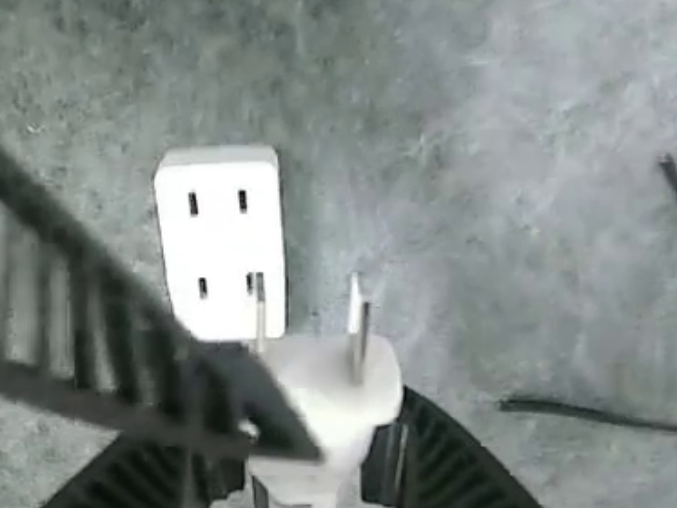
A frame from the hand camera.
**Question:** Find the distance between the white two-prong plug at (309,392) and the socket block at (222,242).
Options: 5.6 cm | 9.2 cm
**Answer:** 9.2 cm

**Question:** Find the distance between the spot at (271,129) and the spot at (574,378).
Options: 11.8 cm | 7.5 cm | 18.5 cm | 4.8 cm
**Answer:** 11.8 cm

**Question:** Find the distance between the spot at (37,430) and the spot at (178,213).
Options: 8.7 cm | 13.0 cm
**Answer:** 8.7 cm

**Question:** Find the distance between the spot at (182,158) and the spot at (109,220).
Options: 6.8 cm | 3.2 cm
**Answer:** 3.2 cm

**Question:** Which sits in front relative to the camera, the spot at (109,220) or the white two-prong plug at (309,392)?
Options: the white two-prong plug at (309,392) | the spot at (109,220)
**Answer:** the white two-prong plug at (309,392)

**Question:** What's the z-distance of the spot at (574,378) from the camera?
Options: 41.4 cm | 24.6 cm
**Answer:** 24.6 cm

**Question:** Which is closest to the camera between the spot at (182,158) and the spot at (37,430)?
Options: the spot at (182,158) | the spot at (37,430)
**Answer:** the spot at (182,158)

